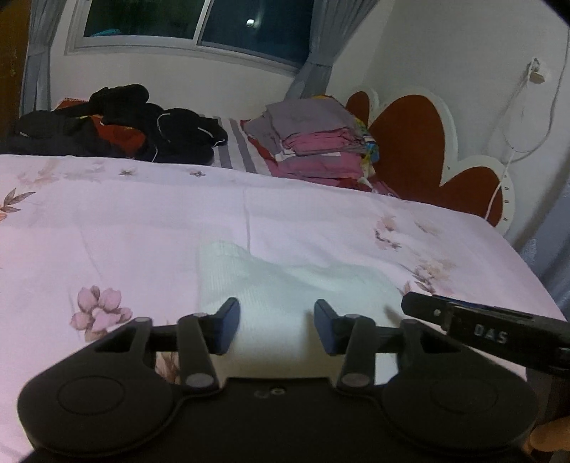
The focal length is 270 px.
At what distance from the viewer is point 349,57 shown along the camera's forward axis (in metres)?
1.515

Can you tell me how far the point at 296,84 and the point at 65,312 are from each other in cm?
182.2

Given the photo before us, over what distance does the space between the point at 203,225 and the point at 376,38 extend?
2039mm

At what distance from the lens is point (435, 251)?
16.81 inches

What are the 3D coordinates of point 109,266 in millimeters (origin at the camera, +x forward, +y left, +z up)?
(198, 149, -22)

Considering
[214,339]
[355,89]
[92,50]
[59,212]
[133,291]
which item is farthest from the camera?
[355,89]

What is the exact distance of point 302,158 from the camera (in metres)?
1.190

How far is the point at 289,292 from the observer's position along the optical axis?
20.2cm

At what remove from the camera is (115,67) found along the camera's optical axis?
114.9 cm

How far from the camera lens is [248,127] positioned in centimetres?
149.1

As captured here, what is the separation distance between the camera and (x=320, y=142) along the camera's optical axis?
3.960 ft

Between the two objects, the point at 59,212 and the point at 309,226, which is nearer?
the point at 59,212

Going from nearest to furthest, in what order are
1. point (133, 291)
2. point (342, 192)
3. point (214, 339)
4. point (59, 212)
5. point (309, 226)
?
point (214, 339) < point (133, 291) < point (59, 212) < point (309, 226) < point (342, 192)

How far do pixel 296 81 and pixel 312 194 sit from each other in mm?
1524

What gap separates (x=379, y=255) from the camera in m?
0.359

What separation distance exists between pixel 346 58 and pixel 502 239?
1.576m

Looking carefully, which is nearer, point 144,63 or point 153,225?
point 153,225

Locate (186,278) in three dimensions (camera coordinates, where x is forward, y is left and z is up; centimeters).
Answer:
(22.1, 8.2, -3.2)

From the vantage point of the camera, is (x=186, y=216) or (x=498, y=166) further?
(x=498, y=166)

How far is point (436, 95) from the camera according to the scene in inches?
42.64

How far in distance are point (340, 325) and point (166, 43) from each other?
1827mm

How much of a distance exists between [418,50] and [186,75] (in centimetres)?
146.2

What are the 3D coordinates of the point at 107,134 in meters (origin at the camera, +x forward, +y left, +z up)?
(0.785, 0.645, 0.400)
